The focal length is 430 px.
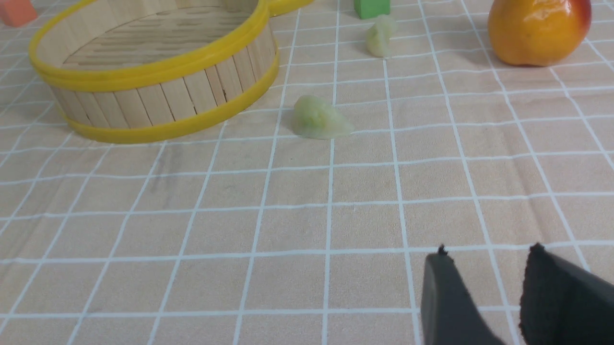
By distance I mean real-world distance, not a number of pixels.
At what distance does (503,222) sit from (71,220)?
29.6cm

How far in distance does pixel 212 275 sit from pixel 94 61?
0.959 feet

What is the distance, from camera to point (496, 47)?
39.0 cm

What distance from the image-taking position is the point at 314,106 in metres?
0.347

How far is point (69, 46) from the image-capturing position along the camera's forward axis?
444 mm

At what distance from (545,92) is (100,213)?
36.1 cm

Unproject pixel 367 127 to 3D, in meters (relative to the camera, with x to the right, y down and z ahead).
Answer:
(0.042, -0.043, 0.356)

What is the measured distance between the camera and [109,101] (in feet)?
1.144

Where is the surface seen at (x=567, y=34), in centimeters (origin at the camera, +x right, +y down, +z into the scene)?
(20.5, -12.0, 35.6)

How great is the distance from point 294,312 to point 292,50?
1.027 ft

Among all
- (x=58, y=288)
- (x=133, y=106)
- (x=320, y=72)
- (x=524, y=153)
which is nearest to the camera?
(x=58, y=288)

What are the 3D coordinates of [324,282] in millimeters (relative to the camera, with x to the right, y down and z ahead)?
(5, 60, 254)

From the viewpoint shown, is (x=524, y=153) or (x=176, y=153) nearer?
(x=524, y=153)

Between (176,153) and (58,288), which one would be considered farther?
(176,153)

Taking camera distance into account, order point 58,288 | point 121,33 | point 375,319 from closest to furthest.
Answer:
point 375,319, point 58,288, point 121,33

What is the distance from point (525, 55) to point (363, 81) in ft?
0.457

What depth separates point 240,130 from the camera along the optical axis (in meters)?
0.373

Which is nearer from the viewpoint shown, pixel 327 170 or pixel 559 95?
pixel 327 170

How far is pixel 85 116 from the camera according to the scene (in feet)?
1.209

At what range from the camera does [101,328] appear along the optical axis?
24.9 centimetres

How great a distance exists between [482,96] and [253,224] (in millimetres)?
221

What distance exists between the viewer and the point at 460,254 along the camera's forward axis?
0.257 metres

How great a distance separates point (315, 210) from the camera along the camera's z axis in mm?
296
